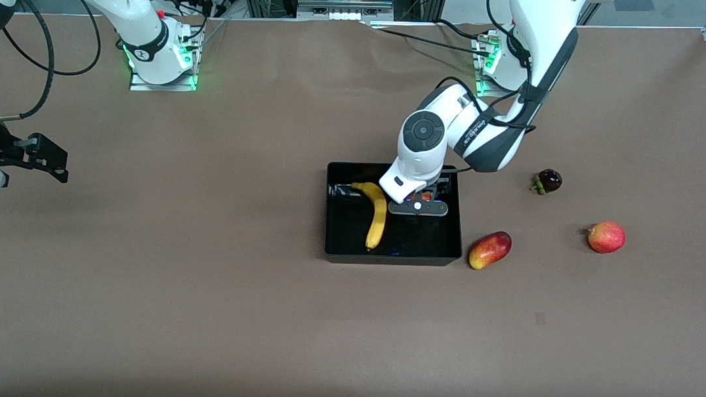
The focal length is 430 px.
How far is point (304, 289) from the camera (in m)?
1.069
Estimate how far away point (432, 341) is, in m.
1.029
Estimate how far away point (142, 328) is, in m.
1.036
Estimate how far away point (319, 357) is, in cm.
102.0
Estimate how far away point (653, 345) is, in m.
1.028
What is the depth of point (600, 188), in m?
1.163
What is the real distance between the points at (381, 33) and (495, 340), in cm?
93.1
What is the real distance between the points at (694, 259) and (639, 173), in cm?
25.9
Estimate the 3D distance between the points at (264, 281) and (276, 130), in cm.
43.9
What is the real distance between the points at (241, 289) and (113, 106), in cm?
67.3
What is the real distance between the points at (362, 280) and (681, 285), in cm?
79.9
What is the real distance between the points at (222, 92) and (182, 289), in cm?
59.1
